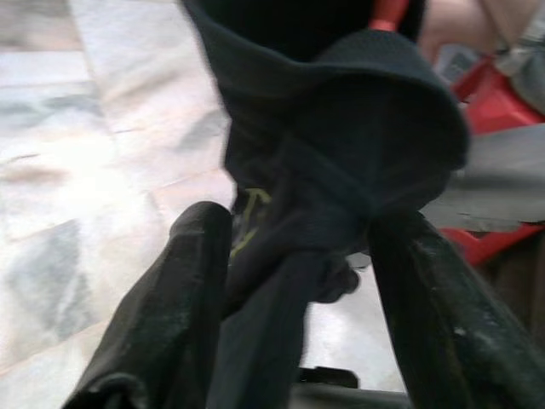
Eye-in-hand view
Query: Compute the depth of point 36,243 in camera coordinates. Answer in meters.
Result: Around 0.723 m.
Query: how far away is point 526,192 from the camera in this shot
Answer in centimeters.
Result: The depth is 30.5 cm.
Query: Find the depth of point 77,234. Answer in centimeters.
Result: Looks like 74.5 cm.
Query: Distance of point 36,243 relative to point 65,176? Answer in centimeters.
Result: They're about 16.4 cm apart.
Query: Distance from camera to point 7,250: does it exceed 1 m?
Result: No
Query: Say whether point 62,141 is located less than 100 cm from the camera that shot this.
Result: Yes
